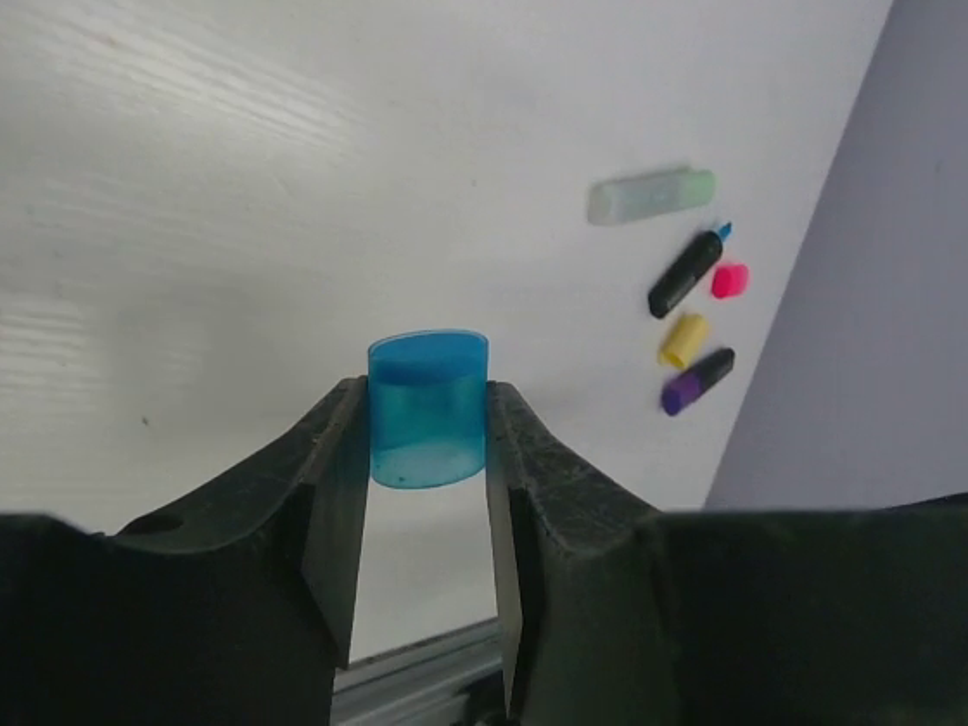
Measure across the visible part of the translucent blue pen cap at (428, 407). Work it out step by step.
Actual size ≈ 3.3 cm
Edges: (428, 332), (428, 486)
Apparent size = 486 - 332 = 154 px
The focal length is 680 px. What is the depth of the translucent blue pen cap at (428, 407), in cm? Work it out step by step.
Distance = focal length · actual size / apparent size = 680 · 3.3 / 154 = 14.6 cm
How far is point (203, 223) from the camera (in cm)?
22.3
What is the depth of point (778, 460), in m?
0.706
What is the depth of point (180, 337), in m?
0.230
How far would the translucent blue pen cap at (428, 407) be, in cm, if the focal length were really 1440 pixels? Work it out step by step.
Distance = focal length · actual size / apparent size = 1440 · 3.3 / 154 = 30.9 cm
